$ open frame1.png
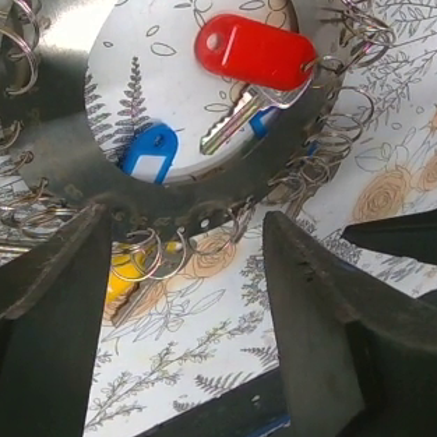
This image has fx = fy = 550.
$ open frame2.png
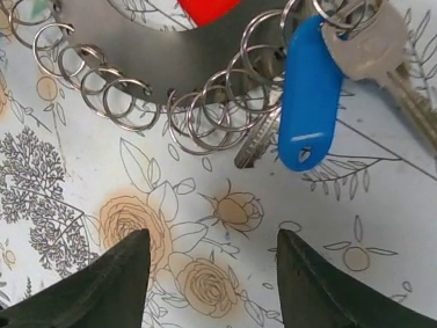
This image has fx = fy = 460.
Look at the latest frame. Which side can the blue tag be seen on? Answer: right
